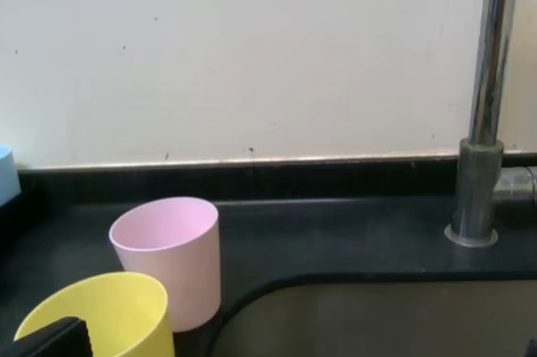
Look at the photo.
Would shifting the gripper slightly leftward, as seen by the camera, bring it nearer to the faucet? -> no
If a curtain were drawn across the photo starting from the right edge, would the pink cup be hidden before the centre is? -> no
To crop this photo so the pink cup stays in but the faucet is cut off, which side should I trim from, right or left? -> right
